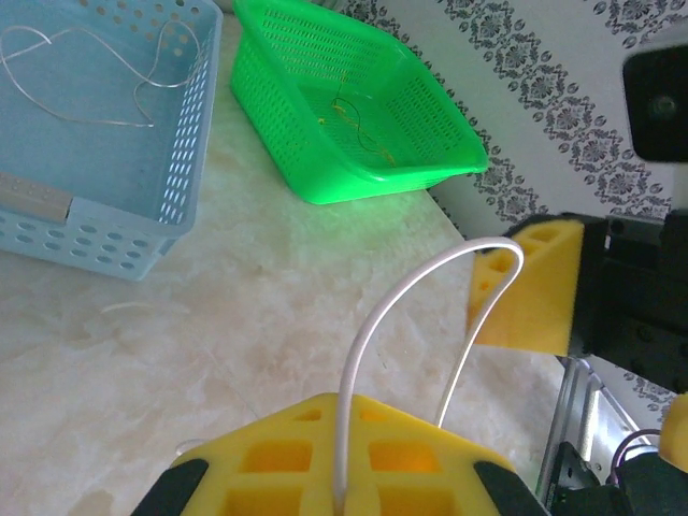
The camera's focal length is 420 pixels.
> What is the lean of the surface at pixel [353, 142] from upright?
around 89 degrees
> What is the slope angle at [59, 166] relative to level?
around 1 degree
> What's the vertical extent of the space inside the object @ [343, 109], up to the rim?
around 9 centimeters
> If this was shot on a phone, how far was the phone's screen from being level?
around 52 degrees
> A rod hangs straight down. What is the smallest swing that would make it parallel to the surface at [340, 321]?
around 90 degrees
